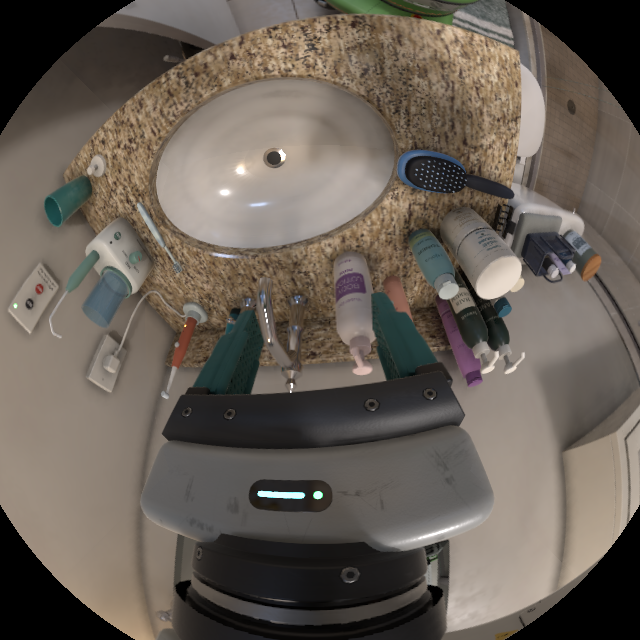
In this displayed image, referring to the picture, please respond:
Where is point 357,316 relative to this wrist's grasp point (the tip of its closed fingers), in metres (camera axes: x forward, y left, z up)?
(0.137, -0.053, 0.004)

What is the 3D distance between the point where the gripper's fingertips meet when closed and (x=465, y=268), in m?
0.257

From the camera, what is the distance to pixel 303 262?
40.7 centimetres

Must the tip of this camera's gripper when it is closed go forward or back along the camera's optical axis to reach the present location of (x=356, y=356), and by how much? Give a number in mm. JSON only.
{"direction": "forward", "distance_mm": 91}

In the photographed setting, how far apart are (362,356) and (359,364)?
0.083ft

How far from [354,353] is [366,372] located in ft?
0.158

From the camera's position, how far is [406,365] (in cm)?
8.3

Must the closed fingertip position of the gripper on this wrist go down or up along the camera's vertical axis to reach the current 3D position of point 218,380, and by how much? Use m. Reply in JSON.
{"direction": "down", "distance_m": 0.028}

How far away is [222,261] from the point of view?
1.315 ft

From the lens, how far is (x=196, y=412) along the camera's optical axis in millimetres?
63

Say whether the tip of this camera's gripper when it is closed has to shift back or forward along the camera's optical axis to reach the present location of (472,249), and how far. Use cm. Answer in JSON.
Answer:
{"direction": "forward", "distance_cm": 9.5}

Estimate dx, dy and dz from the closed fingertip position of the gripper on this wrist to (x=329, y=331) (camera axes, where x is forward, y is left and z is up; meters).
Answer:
(0.351, -0.025, -0.027)

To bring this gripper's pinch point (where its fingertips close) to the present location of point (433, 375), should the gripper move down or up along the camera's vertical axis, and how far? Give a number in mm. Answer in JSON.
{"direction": "down", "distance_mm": 18}

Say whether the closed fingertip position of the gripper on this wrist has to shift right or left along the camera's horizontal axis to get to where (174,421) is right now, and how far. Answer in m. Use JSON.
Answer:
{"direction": "left", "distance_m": 0.046}

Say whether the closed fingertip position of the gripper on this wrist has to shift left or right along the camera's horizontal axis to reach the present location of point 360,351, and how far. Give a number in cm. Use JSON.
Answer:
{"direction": "right", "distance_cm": 5.7}

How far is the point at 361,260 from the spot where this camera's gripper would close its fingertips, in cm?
25.1

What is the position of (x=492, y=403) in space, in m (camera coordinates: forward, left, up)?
(0.342, -0.358, -0.173)

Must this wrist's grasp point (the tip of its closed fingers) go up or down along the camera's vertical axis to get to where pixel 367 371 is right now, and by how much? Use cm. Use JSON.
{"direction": "down", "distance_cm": 6.6}

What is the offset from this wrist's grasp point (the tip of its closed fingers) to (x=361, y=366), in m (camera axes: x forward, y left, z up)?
(0.110, -0.054, -0.057)
